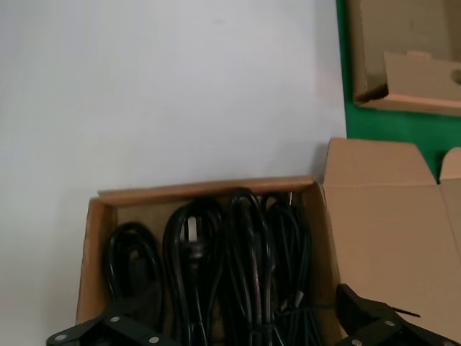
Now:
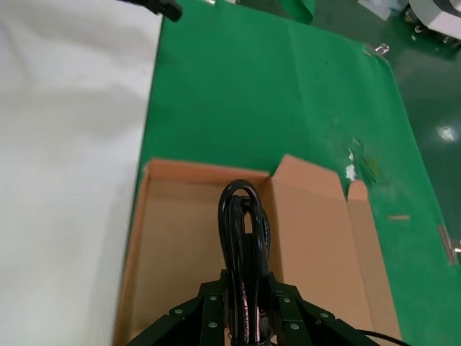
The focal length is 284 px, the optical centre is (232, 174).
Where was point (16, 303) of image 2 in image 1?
[254, 47]
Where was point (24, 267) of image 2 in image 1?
[252, 19]
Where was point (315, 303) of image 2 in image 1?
out of view
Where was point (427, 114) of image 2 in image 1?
out of view
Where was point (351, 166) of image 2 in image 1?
out of view
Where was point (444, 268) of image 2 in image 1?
out of view
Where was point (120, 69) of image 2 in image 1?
out of view
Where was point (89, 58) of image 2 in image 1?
out of view
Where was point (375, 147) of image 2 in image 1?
out of view
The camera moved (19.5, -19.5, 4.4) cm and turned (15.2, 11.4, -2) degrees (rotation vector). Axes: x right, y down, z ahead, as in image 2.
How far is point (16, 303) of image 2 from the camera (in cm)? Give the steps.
Same point in image 1: (254, 47)
Lens distortion: small
With the camera's turn undone = (254, 47) rotated by (-15.2, -11.4, 2) degrees = (200, 129)
Shift in x = 200 − 16 = 184 px
Pixels from centre = 200 − 232 = -32 px
Depth = (focal length × move right − pixels from centre × move ahead) / shift = (284 × 19.5 − (-32) × 4.4) / 184 = (5538 − (-140.8)) / 184 = 5678.8 / 184 = 30.9 cm
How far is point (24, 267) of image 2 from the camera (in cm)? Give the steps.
Same point in image 1: (252, 19)
Lens distortion: small
With the camera's turn undone = (252, 19) rotated by (-15.2, -11.4, 2) degrees = (199, 106)
Shift in x = 199 − 24 = 175 px
Pixels from centre = 199 − 232 = -33 px
Depth = (focal length × move right − pixels from centre × move ahead) / shift = (284 × 19.5 − (-33) × 4.4) / 175 = (5538 − (-145.2)) / 175 = 5683.2 / 175 = 32.5 cm
